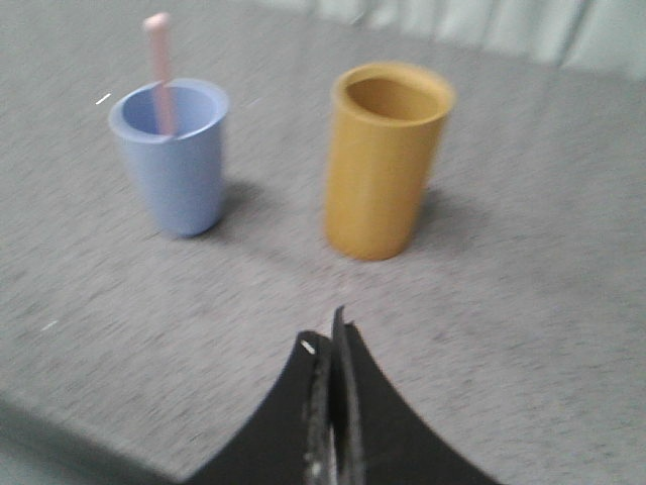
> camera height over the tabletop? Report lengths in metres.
0.305
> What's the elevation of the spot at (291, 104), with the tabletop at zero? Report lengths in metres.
0.000
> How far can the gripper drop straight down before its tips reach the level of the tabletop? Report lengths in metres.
0.201
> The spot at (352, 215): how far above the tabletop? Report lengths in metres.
0.046
